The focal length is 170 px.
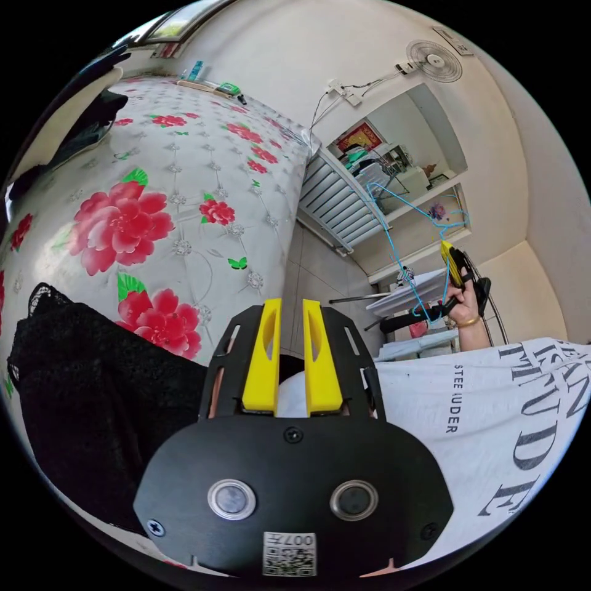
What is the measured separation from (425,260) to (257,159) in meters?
3.216

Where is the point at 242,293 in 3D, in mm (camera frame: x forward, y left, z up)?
(356, 114, 16)

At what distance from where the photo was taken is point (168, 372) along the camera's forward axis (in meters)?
0.172

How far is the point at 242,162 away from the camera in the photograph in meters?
0.528

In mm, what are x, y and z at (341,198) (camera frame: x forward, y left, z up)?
(1988, -584, 1341)

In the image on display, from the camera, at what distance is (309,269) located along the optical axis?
85.11 inches

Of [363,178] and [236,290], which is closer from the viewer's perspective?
[236,290]

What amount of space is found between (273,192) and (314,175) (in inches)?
64.27

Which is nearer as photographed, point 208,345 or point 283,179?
point 208,345

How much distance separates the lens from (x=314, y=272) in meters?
2.222

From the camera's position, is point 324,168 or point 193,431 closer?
point 193,431

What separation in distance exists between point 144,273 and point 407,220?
3.149 meters

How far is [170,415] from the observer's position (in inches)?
5.81

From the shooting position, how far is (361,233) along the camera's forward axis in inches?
95.53

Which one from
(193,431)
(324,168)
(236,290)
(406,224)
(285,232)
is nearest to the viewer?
(193,431)

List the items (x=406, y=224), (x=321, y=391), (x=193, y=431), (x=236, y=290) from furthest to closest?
(x=406, y=224) > (x=236, y=290) > (x=321, y=391) > (x=193, y=431)

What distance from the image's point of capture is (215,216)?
1.217 feet

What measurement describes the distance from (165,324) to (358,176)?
373.9 cm

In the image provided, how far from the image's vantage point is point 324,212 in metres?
2.199

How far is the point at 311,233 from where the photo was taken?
251.3cm

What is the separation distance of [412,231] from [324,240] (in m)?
1.544

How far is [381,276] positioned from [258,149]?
3301 mm

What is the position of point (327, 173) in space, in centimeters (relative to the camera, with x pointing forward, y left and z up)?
(171.5, -36.4, 152.2)
